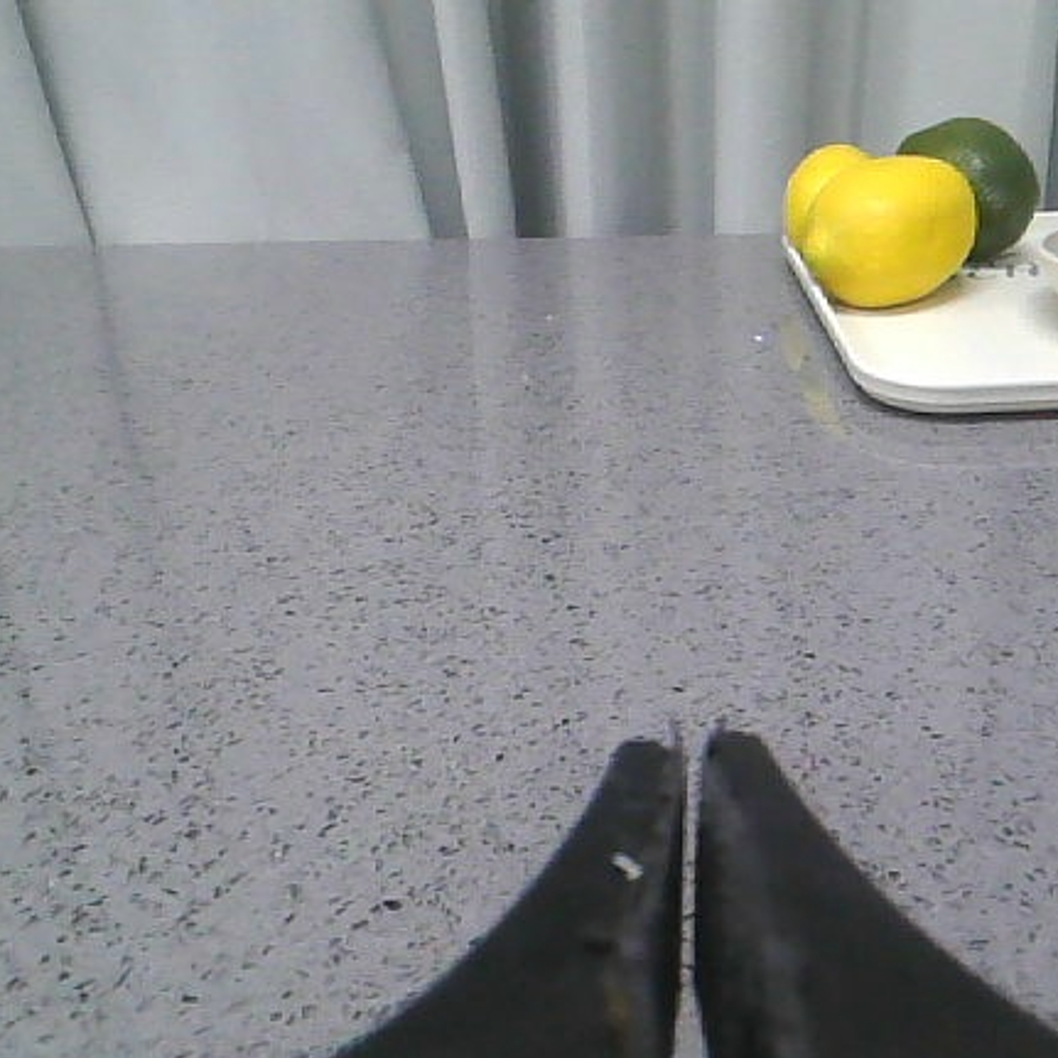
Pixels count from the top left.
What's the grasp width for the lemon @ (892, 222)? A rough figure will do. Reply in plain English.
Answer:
The lemon @ (892, 222) measures 3 inches across.
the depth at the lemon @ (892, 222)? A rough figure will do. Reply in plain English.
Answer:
The distance between the camera and the lemon @ (892, 222) comes out to 20 inches.
